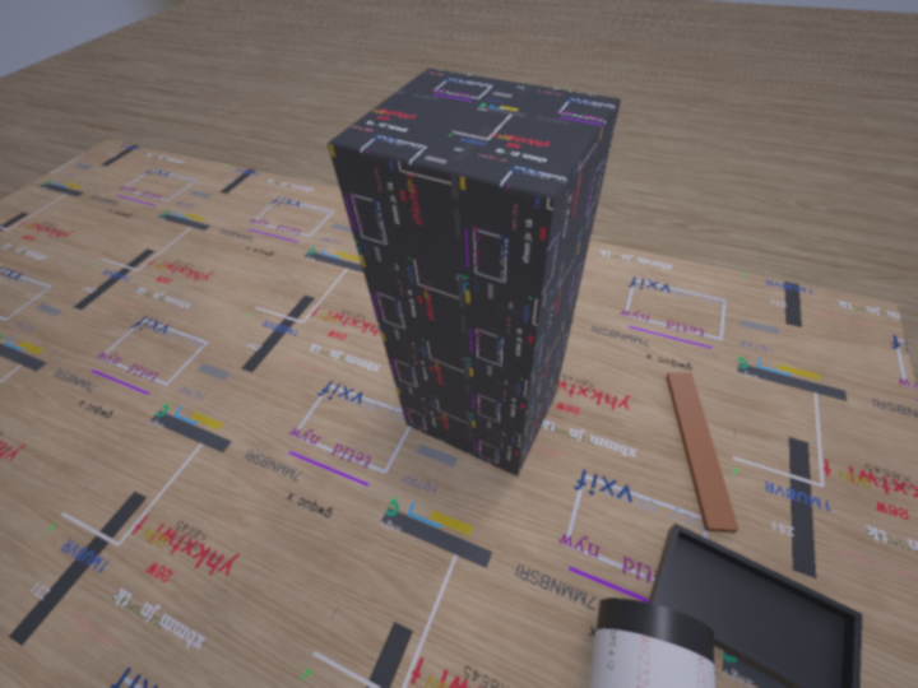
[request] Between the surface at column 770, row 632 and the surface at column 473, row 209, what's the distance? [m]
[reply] 0.291
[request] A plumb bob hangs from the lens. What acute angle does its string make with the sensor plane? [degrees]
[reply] 51
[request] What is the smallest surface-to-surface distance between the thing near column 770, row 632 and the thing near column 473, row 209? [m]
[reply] 0.103
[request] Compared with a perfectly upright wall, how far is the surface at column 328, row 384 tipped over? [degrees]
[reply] 90
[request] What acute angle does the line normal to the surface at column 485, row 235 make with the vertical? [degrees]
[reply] 90
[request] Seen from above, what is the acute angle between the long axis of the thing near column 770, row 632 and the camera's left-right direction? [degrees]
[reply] 30
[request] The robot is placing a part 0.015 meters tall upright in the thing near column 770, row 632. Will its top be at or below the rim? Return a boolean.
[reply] false
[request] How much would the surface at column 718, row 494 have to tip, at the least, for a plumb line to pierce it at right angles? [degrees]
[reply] 0
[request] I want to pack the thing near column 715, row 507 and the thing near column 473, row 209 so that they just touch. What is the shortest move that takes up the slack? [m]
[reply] 0.090
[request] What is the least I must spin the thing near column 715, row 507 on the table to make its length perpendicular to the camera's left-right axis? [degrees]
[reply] 8
